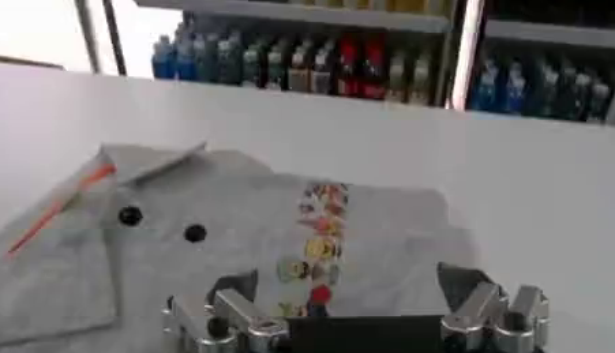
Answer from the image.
How much distance lies between the spot at pixel (378, 284) and the shirt near (173, 265), point to point?
My estimate is 0.14 m.
Say the depth of the shirt near (173, 265).
I'd estimate 0.31 m.
Am I right that the spot at pixel (408, 55) is closer to the camera than the spot at pixel (378, 284), or not? True or false?
false
Next: depth of the spot at pixel (353, 71) minus depth of the spot at pixel (587, 315).
Looks like 1.03 m.
is the spot at pixel (374, 37) behind the spot at pixel (18, 34) depth-wise
True or false?
false
